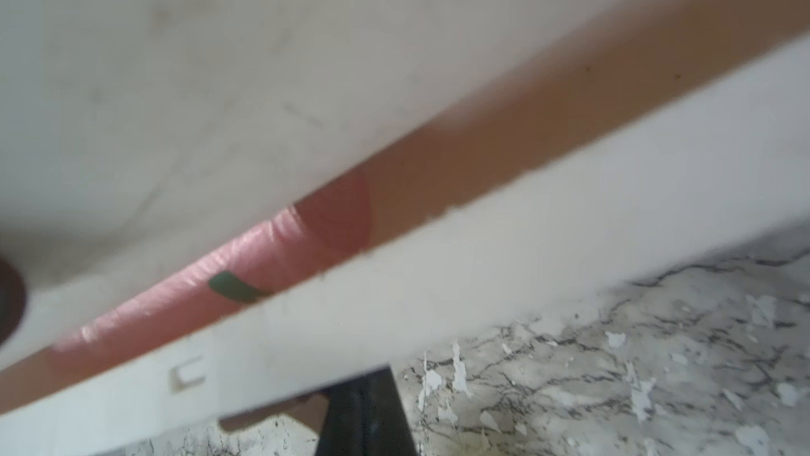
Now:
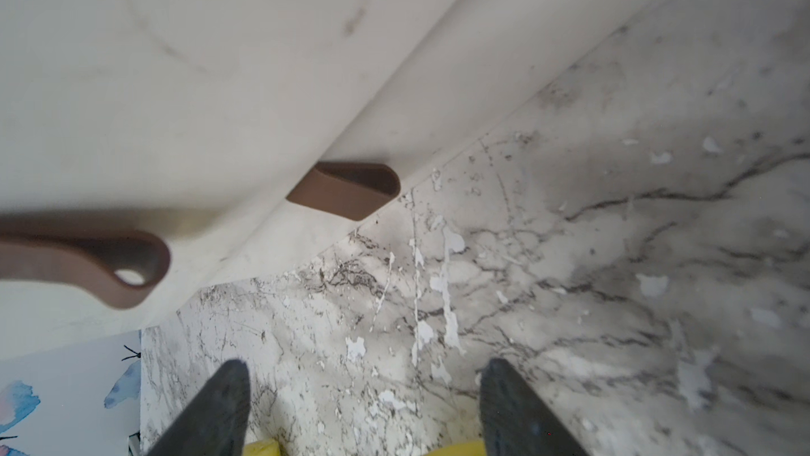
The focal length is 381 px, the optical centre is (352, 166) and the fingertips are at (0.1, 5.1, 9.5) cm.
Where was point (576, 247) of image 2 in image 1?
[565, 313]
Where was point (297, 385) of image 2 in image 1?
[271, 443]
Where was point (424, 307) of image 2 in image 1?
[433, 358]
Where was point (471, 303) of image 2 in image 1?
[479, 354]
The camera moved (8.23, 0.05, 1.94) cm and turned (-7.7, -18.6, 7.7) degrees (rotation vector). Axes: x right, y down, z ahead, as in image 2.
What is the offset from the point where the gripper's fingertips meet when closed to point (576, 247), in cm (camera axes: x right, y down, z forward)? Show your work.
Match in image 1: (565, 313)
Lens distortion: small
Corrected for the turn = (565, 313) rotated by (7.7, 18.6, -7.7) degrees = (777, 245)
Shift in x = 777 − 576 = 201 px
Pixels from centre = 777 − 352 = 425 px
Depth = (focal length × move right − pixels from centre × move ahead) ÷ shift = (381 × 8.23 − 425 × 1.94) ÷ 201 = (3135.63 − 824.5) ÷ 201 = 2311.13 ÷ 201 = 11.5 cm
Right of the camera = (x − centre x) × depth ÷ focal length = (576 − 352) × 11.5 ÷ 381 = 6.8 cm
Down from the camera = (y − centre y) × depth ÷ focal length = (247 − 166) × 11.5 ÷ 381 = 2.4 cm
Offset = (right, down, depth) − fingertips = (6.8, 2.4, 11.5) − (0.1, 5.1, 9.5) = (6.7, -2.7, 2.0) cm
Would closing now pinch that exact spot? no
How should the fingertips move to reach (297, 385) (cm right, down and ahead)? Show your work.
Match in image 1: (271, 443)
Lens distortion: small
Corrected for the turn = (271, 443) rotated by (7.7, 18.6, -7.7) degrees = (429, 371)
Shift in x = 429 − 297 = 132 px
Pixels from centre = 429 − 352 = 77 px
Depth = (focal length × move right − pixels from centre × move ahead) ÷ shift = (381 × 8.23 − 77 × 1.94) ÷ 132 = (3135.63 − 149.38) ÷ 132 = 2986.25 ÷ 132 = 22.6 cm
Right of the camera ≈ -3.3 cm
Down from the camera ≈ 12.1 cm
Offset = (right, down, depth) − fingertips = (-3.3, 12.1, 22.6) − (0.1, 5.1, 9.5) = (-3.4, 7.0, 13.1) cm
Would closing now pinch that exact spot? no
